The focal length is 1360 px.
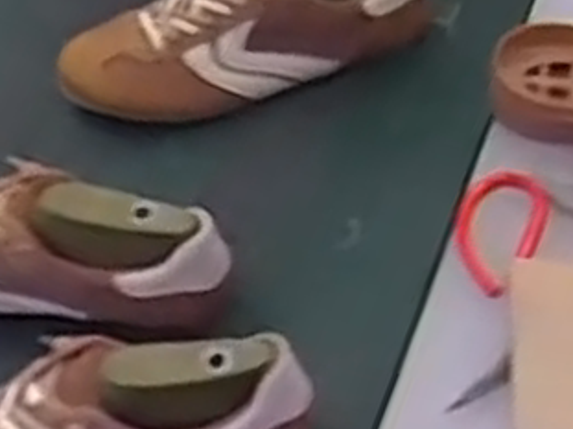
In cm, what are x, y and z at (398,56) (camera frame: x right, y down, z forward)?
(8.0, -11.3, 96.9)

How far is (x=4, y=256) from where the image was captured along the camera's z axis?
0.799m

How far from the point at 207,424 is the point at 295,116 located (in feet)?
0.953

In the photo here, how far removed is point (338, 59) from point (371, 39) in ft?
0.090

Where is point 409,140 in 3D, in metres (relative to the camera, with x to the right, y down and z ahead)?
(0.086, -0.052, 0.950)

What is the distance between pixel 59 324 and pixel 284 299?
5.77 inches

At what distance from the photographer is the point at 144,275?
812 millimetres

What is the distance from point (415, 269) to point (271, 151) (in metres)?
0.128

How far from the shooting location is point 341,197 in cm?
90.8

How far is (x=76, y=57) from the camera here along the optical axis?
3.163ft

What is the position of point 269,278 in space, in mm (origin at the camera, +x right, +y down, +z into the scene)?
(-11, 42, 887)

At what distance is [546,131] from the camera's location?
0.831 metres

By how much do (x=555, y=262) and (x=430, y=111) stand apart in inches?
8.57

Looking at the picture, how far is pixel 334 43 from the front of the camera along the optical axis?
951mm

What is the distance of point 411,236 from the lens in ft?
2.965

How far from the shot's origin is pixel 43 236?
2.612ft

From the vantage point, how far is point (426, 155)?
94.6 centimetres
